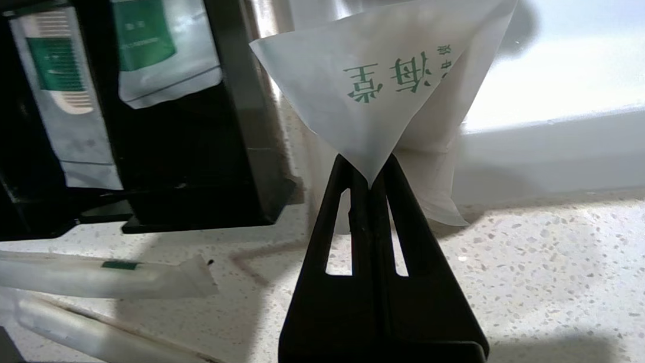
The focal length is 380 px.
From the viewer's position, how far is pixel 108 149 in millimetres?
234

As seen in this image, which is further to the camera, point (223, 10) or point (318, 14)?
point (318, 14)

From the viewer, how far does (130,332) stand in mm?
324

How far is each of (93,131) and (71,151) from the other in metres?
0.023

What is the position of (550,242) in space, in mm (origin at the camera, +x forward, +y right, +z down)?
(219, 134, 35)

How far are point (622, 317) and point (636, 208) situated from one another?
7.1cm

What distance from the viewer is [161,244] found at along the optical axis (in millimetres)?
277

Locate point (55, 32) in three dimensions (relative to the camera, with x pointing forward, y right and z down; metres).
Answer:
(0.205, -0.142, -0.080)

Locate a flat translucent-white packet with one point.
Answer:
(403, 77)

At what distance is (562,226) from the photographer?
216 millimetres

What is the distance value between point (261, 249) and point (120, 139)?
11.1 centimetres

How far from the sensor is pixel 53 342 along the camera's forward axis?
1.159 ft

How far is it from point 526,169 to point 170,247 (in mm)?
273

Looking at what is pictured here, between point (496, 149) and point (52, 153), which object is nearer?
point (52, 153)

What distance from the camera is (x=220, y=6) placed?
16.6 centimetres

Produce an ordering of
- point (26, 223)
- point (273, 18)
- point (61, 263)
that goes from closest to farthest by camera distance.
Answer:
point (273, 18) < point (26, 223) < point (61, 263)

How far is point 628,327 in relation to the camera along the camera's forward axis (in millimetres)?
229

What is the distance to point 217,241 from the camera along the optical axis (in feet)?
0.868
